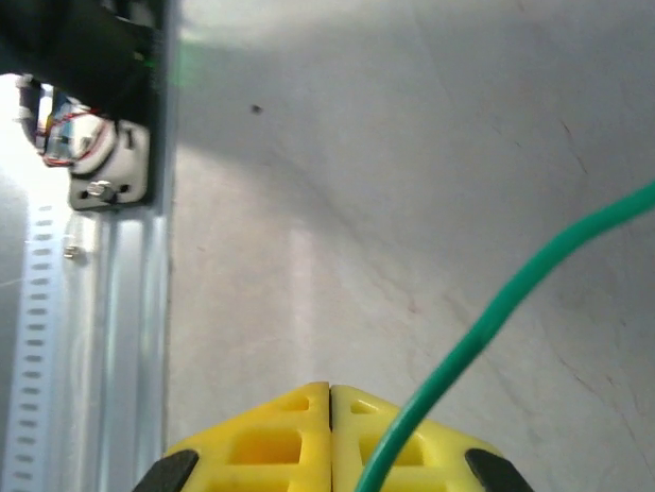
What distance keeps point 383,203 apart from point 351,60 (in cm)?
8.9

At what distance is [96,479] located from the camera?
259 millimetres

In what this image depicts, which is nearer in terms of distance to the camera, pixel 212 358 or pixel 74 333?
pixel 212 358

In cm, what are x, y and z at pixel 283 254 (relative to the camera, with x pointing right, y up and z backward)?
(-2.5, -0.5, -23.9)

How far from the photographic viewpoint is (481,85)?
0.709 feet

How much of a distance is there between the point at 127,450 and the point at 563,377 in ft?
0.81

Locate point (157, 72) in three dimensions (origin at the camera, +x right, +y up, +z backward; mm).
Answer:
(-118, 120, -288)

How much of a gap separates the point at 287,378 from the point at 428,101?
16.8 centimetres

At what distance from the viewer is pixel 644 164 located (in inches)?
7.35

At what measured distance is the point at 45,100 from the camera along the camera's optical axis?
328 mm

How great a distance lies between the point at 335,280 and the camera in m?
0.23

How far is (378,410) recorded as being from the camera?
77 mm

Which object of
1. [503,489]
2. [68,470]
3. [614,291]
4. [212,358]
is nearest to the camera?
[503,489]

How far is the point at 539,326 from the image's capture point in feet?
0.63

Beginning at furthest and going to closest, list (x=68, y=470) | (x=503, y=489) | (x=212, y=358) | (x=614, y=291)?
(x=68, y=470)
(x=212, y=358)
(x=614, y=291)
(x=503, y=489)

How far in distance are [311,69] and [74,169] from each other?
0.18m

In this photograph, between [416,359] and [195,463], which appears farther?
[416,359]

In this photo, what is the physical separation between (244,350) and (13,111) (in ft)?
0.96

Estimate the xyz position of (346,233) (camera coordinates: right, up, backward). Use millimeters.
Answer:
(10, 7, -228)

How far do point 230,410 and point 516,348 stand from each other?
0.16m

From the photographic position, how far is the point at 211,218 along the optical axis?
10.20 inches

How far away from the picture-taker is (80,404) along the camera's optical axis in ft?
0.89
